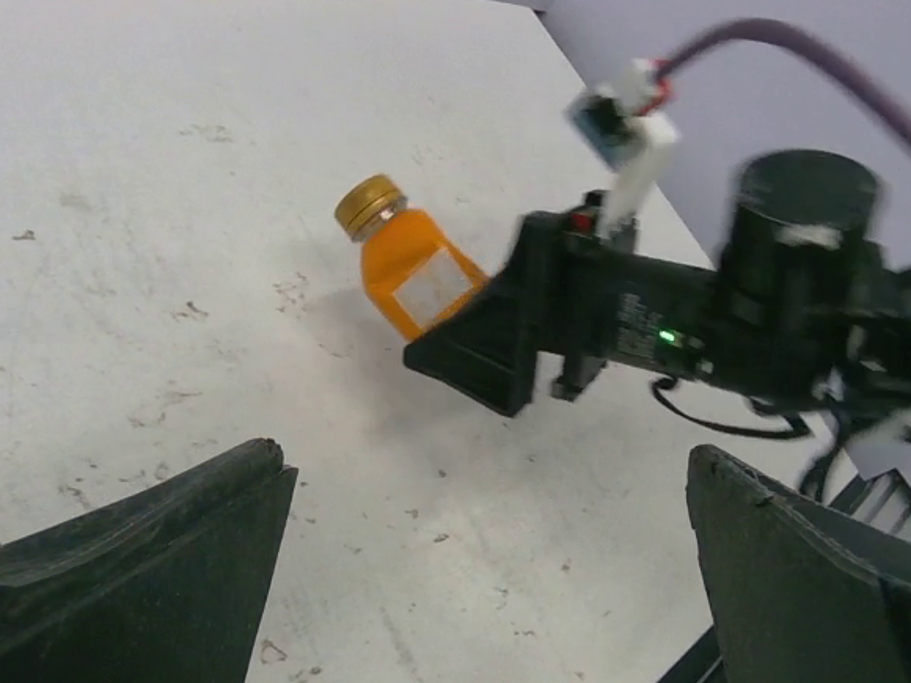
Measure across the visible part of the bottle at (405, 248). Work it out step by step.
Physical size ≈ 5.5 cm
Edge pixels: (364, 288), (433, 222)
Apparent size = √((433 − 364)² + (288 − 222)²) = 95 px
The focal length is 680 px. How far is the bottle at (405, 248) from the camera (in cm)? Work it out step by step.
Depth = focal length × physical size ÷ apparent size = 680 × 5.5 ÷ 95 = 39.4 cm
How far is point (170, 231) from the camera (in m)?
0.434
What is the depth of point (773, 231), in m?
0.260
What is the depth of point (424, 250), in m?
0.373
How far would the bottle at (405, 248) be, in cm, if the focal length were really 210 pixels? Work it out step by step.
Depth = focal length × physical size ÷ apparent size = 210 × 5.5 ÷ 95 = 12.2 cm
